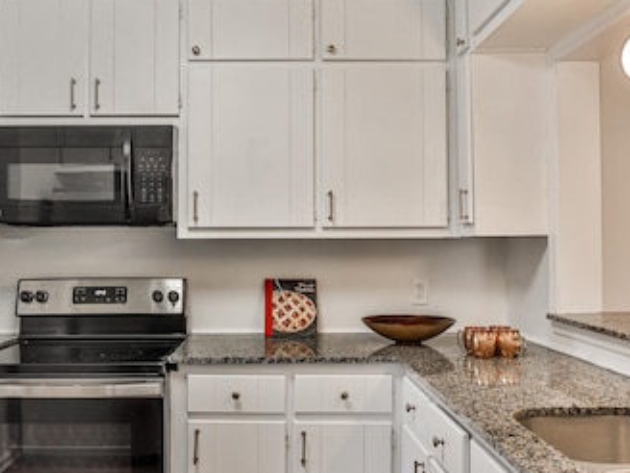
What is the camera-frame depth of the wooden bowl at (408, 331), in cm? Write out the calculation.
Edge pixels: (362, 320), (455, 320)
True size parallel to the image plane ≈ 37.5 cm
Size in the image = 455 - 362 = 93 px
Focal length ≈ 660 px
Distance from the camera = focal length · true size / size in the image = 660 · 37.5 / 93 = 266.1 cm
